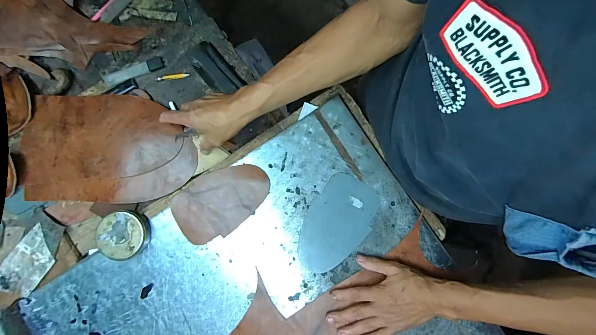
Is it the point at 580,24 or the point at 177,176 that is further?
the point at 177,176

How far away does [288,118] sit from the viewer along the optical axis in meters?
0.476

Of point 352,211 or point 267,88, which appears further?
point 352,211

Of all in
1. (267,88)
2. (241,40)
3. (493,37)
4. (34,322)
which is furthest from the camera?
(241,40)

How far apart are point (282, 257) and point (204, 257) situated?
130mm

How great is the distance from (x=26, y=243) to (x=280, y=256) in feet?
1.398

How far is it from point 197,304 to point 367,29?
1.555ft

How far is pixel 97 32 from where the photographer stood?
0.547 meters

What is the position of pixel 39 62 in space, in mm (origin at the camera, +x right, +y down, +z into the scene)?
(-503, -205, 537)

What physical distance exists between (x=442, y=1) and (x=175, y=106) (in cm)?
45.0

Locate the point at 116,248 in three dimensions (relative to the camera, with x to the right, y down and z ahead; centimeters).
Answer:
(-28.6, 12.7, 43.4)

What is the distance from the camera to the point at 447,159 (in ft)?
1.028

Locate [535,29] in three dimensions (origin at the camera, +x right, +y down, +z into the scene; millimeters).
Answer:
(142, -83, 165)

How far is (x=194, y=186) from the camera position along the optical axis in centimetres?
46.5

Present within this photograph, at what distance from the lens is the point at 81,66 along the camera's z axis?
548 mm

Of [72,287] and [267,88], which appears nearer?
[267,88]

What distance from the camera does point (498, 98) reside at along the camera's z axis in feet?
0.683

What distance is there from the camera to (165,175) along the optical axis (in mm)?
481

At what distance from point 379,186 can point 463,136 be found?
0.675ft

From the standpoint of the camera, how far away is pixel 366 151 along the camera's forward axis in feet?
1.520

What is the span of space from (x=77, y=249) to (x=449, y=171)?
1.958ft

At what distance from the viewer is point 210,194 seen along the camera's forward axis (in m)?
0.460

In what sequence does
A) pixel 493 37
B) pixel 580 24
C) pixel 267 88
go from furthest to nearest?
pixel 267 88 > pixel 493 37 > pixel 580 24
